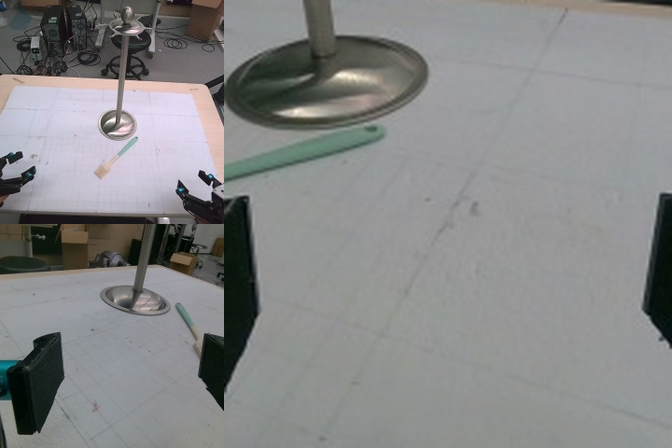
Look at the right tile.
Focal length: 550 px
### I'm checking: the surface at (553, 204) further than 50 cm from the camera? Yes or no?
no

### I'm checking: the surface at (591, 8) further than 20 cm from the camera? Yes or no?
yes

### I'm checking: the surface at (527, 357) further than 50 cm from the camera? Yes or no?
no

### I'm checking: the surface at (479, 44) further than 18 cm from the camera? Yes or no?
yes

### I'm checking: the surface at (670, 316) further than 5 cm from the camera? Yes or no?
yes

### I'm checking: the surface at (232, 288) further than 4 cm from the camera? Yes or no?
yes

